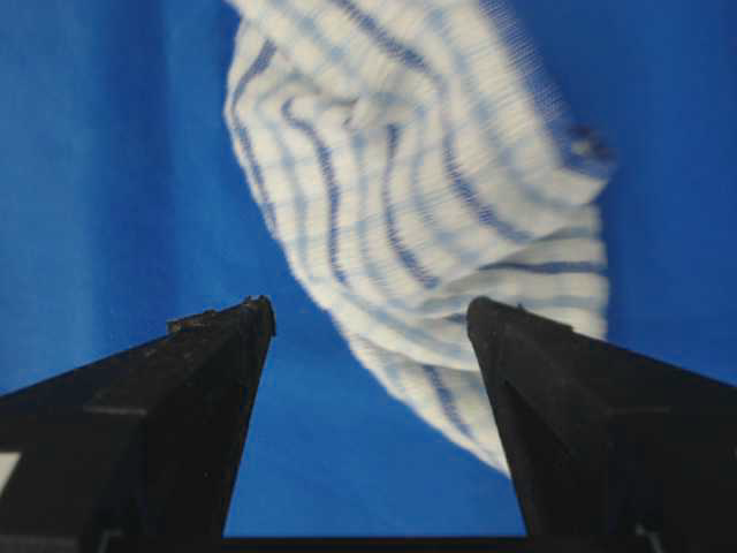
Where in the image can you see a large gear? Not in this picture.
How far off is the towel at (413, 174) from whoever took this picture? Approximately 0.221 m.
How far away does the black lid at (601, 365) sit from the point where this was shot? Not in this picture.
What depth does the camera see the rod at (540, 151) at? Not visible.
